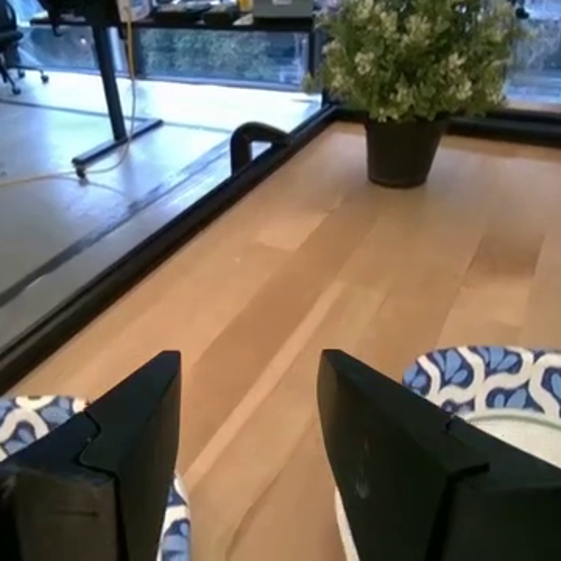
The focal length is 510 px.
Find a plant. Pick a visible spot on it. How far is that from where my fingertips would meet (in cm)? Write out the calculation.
Where the fingertips would meet: at (253, 373), depth ≈ 11.0 cm
Plant: at (418, 52), depth ≈ 44.6 cm
Forward = object depth - fingertip depth = 44.6 - 11.0 = 33.6 cm
Right of the fingertips ≈ 17.8 cm
Down from the fingertips ≈ -22.7 cm
Total distance = √(forward² + right² + down²) = √(33.6² + 17.8² + (-22.7)²) = 44.3 cm
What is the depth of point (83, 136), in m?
3.295
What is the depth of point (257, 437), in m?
0.305
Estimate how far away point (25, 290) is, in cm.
194.9
